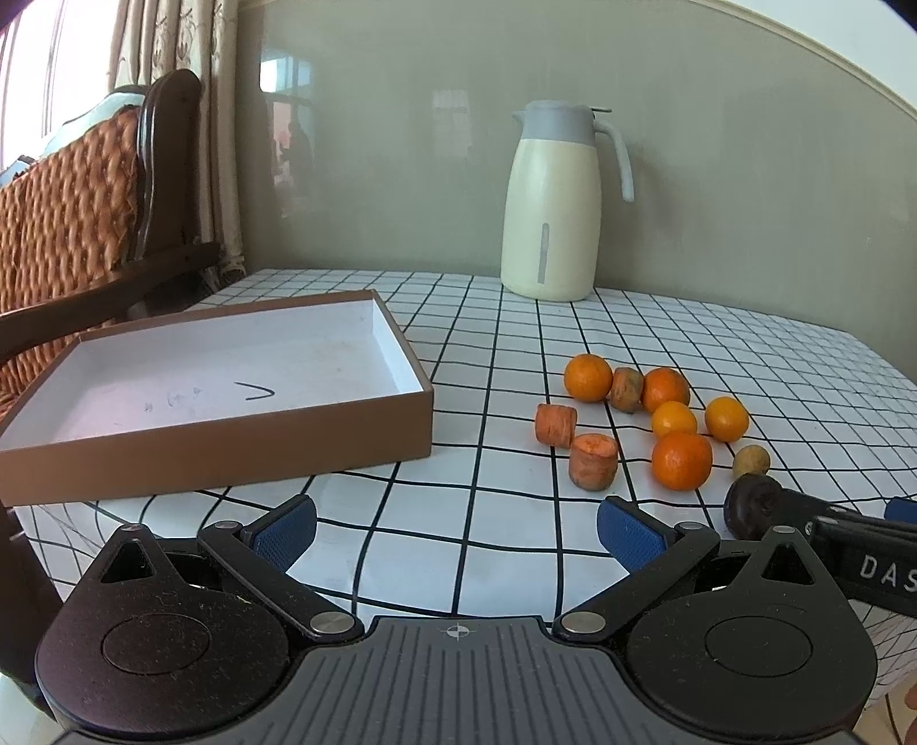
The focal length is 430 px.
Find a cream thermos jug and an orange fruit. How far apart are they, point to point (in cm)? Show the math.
Cream thermos jug: at (552, 218), depth ≈ 49.6 cm
Orange fruit: at (587, 376), depth ≈ 31.2 cm
Difference in the image plane ≈ 20.8 cm
Depth difference = 49.6 - 31.2 = 18.4 cm
Distance = √(difference in the image plane² + depth difference²) = √(20.8² + 18.4²) = 27.8 cm
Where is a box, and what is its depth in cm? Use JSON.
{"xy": [316, 384], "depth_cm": 33.2}
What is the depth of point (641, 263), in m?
0.629
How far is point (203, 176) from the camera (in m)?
0.589
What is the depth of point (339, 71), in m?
0.540
